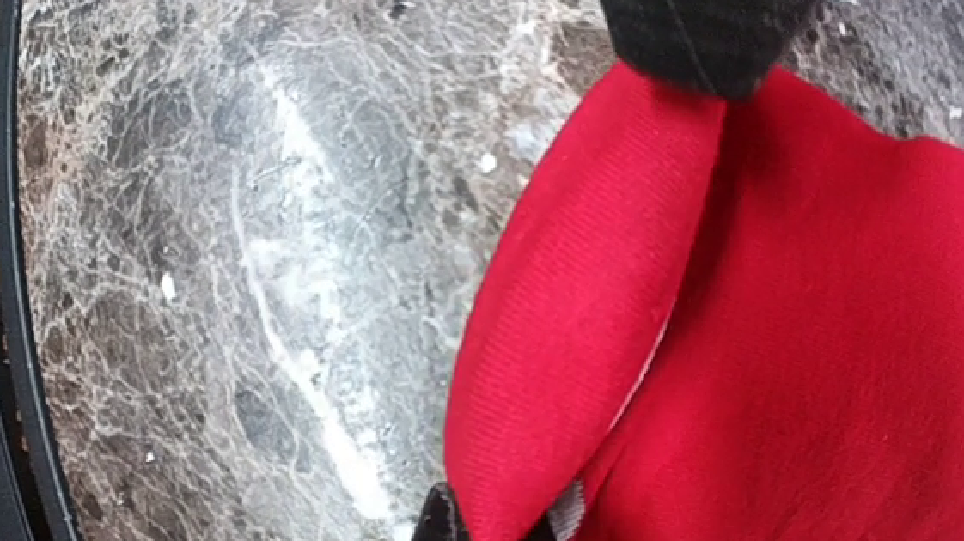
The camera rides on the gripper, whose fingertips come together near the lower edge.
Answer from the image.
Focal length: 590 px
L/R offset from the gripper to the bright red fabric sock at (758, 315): right: 4.2cm
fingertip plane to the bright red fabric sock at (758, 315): 1.9cm
